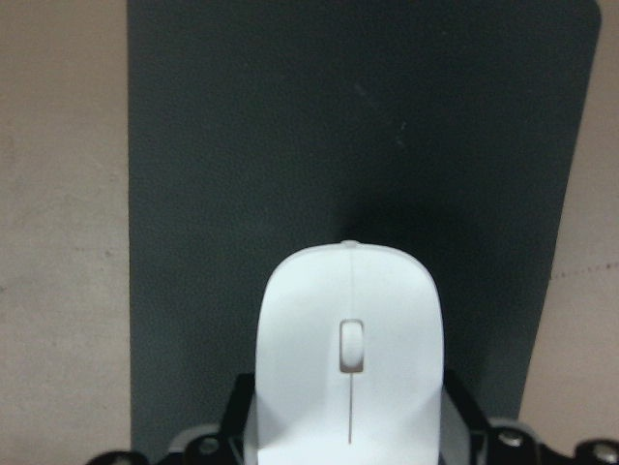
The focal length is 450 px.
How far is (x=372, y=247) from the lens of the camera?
0.14m

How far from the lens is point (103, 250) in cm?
18.1

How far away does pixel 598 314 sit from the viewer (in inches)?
6.98

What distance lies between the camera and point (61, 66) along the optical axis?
0.543ft

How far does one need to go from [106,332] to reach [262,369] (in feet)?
0.28

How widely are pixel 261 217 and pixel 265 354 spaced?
56mm

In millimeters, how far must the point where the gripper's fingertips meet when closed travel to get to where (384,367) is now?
29

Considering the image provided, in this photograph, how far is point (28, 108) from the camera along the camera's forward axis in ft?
0.56

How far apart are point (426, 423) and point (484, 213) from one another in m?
0.08

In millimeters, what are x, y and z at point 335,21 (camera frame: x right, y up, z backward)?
(8, 74, -158)

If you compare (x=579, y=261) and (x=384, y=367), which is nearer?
(x=384, y=367)

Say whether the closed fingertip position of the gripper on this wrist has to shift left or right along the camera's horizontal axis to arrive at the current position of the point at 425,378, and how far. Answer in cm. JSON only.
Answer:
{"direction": "right", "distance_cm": 2.3}

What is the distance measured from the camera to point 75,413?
7.80 inches

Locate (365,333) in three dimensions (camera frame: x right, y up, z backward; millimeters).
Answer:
(16, -31, -139)

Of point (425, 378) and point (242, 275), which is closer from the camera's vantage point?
point (425, 378)

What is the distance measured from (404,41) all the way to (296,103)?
0.144 feet

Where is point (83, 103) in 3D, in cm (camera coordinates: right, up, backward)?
(-8.5, 4.8, -16.8)

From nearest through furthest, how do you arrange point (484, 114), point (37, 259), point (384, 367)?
point (384, 367) < point (484, 114) < point (37, 259)

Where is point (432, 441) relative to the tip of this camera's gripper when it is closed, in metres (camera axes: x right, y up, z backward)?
(0.026, -0.008, 0.019)

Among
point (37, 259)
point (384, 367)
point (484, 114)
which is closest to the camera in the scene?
point (384, 367)

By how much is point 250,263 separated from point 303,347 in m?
0.05

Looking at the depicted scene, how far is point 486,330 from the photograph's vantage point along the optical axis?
18.1 centimetres

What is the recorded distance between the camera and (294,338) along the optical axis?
0.456 feet

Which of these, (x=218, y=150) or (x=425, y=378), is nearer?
(x=425, y=378)

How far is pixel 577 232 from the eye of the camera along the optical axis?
17.1cm

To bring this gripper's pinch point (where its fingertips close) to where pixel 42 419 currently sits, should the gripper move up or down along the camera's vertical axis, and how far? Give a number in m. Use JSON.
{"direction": "down", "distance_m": 0.026}

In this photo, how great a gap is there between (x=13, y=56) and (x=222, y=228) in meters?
0.10
